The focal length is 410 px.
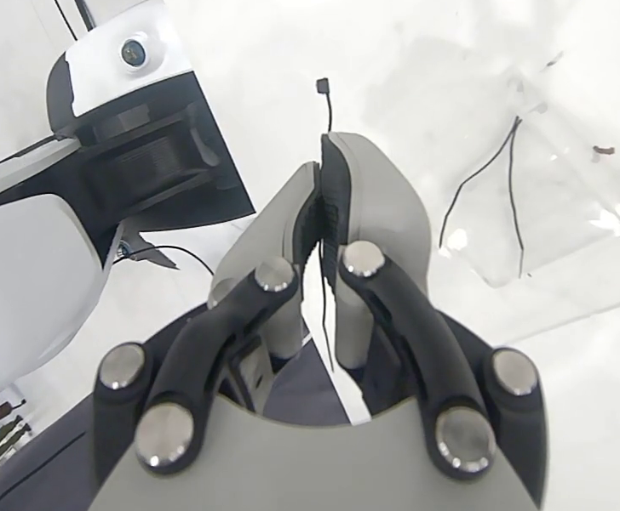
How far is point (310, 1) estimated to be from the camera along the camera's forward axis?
18.1cm

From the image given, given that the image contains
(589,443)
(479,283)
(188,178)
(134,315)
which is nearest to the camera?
(479,283)

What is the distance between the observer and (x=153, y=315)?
2185 mm

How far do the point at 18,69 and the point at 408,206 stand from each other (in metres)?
1.929

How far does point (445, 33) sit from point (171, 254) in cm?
89.3

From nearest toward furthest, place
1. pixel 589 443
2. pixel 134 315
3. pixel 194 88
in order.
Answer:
pixel 589 443 → pixel 194 88 → pixel 134 315

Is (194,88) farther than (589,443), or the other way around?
(194,88)

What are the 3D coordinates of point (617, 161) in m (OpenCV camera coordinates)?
(0.134, -0.039, 0.167)

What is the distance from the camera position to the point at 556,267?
211mm

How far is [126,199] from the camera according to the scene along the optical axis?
842mm

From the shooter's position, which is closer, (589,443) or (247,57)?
(247,57)

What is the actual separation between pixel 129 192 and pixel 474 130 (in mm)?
798

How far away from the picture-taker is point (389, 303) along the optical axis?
8.4cm

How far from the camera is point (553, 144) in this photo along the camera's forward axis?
0.174m

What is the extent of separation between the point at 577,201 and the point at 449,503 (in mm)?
174

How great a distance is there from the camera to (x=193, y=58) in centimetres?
23.4

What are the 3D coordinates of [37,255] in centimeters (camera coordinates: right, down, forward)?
(-30.6, 0.2, 46.8)

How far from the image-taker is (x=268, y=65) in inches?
8.43

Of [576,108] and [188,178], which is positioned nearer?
[576,108]

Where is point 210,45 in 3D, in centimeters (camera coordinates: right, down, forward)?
(-5.6, -12.4, 22.3)

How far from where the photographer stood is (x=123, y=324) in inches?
94.80

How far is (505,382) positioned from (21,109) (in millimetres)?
2061

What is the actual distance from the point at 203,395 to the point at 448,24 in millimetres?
172
